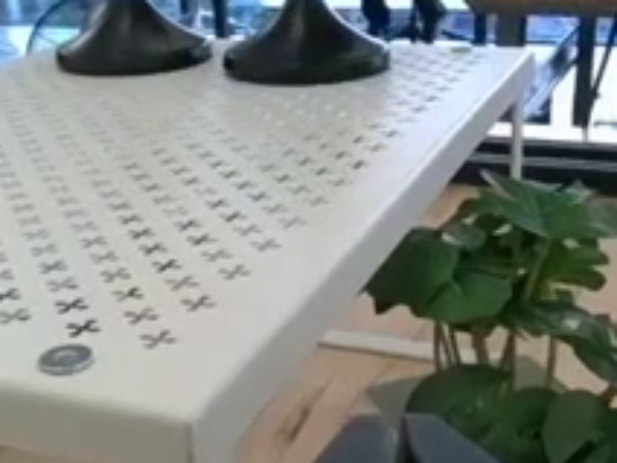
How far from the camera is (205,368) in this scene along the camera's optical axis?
0.531ft

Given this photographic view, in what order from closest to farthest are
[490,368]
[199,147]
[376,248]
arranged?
[376,248] < [490,368] < [199,147]

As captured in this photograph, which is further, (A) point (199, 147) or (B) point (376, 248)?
(A) point (199, 147)

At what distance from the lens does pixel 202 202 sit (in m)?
0.249

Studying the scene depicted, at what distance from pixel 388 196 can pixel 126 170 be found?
81 mm

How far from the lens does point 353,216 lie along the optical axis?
234mm

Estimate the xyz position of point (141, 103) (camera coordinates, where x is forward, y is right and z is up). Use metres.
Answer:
(0.362, -0.063, 0.048)

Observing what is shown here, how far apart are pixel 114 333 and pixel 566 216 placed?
0.176 meters

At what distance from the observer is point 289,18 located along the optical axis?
39.6cm

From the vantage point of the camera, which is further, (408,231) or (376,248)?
(408,231)

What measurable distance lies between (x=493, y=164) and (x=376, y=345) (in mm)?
295

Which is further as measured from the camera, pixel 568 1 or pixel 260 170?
pixel 568 1

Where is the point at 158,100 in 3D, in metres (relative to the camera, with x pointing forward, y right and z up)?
(0.366, -0.057, 0.050)

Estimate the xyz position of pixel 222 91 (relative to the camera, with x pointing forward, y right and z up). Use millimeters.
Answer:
(377, -34, 54)

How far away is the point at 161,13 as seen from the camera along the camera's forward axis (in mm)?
441

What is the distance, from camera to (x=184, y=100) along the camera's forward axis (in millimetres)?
363

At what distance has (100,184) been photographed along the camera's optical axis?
0.267m

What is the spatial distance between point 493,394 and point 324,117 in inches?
4.79

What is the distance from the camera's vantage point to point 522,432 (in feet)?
0.799

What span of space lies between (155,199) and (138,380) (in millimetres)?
101

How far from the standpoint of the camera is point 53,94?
0.385 metres

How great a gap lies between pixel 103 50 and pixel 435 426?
1.147ft

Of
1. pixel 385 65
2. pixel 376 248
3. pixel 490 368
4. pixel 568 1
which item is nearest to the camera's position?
pixel 376 248
